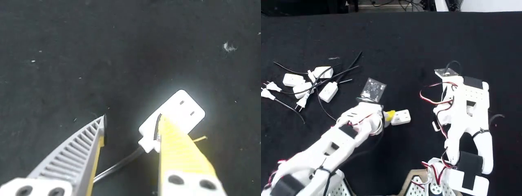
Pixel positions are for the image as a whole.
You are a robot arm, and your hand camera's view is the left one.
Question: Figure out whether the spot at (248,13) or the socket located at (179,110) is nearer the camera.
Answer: The socket located at (179,110).

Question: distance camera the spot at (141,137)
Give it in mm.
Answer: 160 mm.

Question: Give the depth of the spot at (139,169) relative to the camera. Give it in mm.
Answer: 151 mm.

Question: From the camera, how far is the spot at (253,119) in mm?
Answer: 176 mm.

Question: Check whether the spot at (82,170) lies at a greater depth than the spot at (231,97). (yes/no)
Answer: No.

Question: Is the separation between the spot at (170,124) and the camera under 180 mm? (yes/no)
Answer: Yes.

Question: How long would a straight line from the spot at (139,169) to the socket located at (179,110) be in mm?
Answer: 58 mm.

